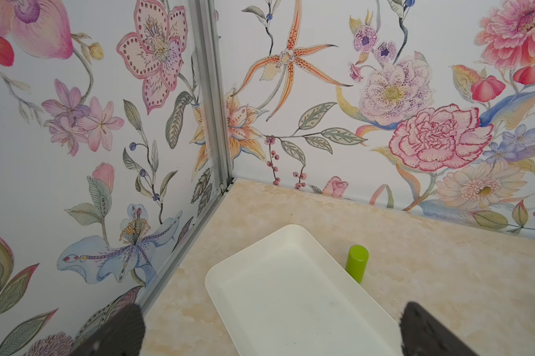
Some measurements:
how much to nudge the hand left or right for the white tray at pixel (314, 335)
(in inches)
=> It's 2.3in right.
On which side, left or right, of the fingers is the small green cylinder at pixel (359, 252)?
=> Right, as far as I can tell.
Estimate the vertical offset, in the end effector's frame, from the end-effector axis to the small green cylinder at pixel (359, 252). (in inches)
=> The gripper should go 8.0in down.
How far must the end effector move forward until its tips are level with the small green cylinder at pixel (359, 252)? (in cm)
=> Close to 24.7cm.
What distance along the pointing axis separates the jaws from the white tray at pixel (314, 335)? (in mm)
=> 167mm in the pointing direction.
